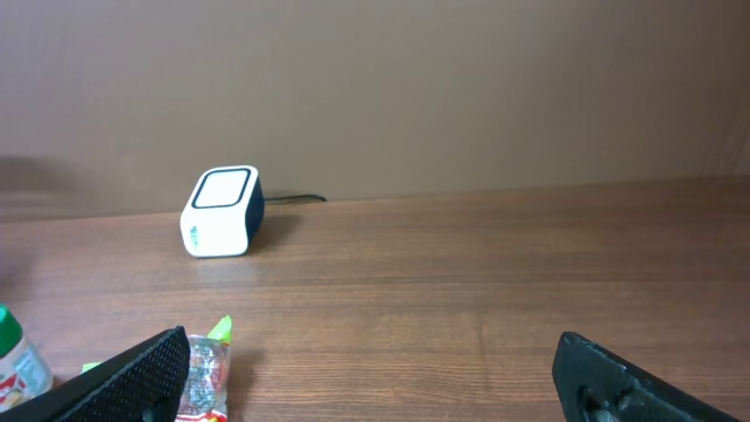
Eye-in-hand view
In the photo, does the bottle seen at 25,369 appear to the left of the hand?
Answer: Yes
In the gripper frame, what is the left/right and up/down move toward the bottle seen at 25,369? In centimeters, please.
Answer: left 27.6; down 17.0
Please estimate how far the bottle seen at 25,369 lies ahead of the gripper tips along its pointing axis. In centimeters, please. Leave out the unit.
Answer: 14.6
